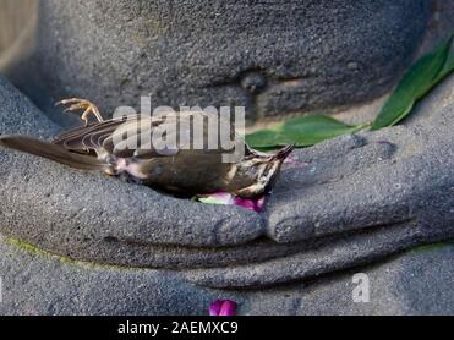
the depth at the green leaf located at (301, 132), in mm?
810 mm.
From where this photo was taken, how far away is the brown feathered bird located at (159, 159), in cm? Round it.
72 cm.
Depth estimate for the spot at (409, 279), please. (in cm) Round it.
72 cm.
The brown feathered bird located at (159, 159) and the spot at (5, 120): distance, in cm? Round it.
9 cm.
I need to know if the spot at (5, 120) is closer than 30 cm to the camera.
No.
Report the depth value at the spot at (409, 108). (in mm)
810 mm.
